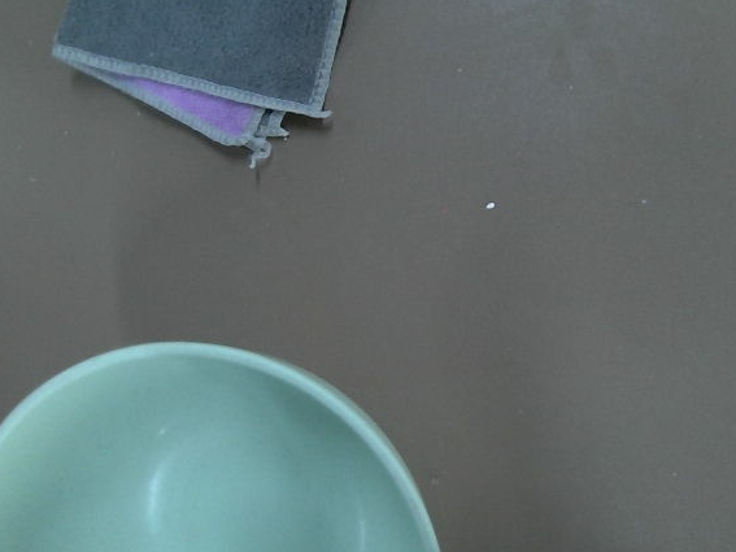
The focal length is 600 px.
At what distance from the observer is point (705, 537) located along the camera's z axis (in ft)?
0.78

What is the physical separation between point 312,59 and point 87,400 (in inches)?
6.67

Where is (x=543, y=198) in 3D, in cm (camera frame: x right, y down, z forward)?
(7.4, -3.3, 25.3)

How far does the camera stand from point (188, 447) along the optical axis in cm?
20.2

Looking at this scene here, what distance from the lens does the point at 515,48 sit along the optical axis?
25.5 centimetres

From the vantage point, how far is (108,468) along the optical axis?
19.8cm

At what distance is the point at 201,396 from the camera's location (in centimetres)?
19.8

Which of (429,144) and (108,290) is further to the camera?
(108,290)

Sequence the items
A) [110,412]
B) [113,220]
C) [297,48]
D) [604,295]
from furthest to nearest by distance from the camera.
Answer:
1. [113,220]
2. [297,48]
3. [604,295]
4. [110,412]

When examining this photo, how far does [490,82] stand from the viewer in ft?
0.84

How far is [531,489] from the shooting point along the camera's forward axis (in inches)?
9.99

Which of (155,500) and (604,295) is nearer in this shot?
(155,500)

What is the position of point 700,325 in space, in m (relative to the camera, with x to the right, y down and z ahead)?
(0.135, 0.020, 0.239)

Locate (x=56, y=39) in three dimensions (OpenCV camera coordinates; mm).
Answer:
(-148, -112, 291)

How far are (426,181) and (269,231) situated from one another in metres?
0.08

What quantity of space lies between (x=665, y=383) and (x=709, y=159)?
0.09 m

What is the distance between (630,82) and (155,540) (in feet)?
0.82

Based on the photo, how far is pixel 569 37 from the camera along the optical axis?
0.25 m

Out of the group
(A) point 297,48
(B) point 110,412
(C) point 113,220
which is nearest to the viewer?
(B) point 110,412

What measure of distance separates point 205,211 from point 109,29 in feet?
0.32

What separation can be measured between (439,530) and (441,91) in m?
0.19

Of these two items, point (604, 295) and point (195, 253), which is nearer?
point (604, 295)

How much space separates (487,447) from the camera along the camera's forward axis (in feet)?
0.84
